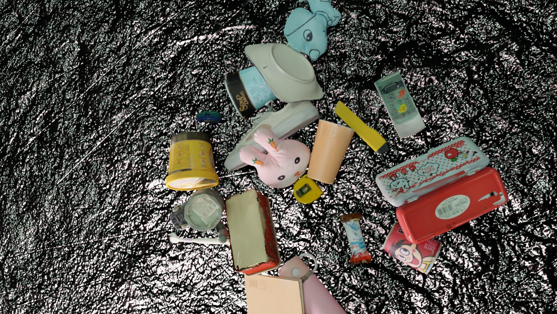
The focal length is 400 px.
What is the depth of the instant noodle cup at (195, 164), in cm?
92.4
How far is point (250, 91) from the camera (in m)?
0.842
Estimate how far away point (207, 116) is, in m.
0.939
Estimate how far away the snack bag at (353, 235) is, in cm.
82.1
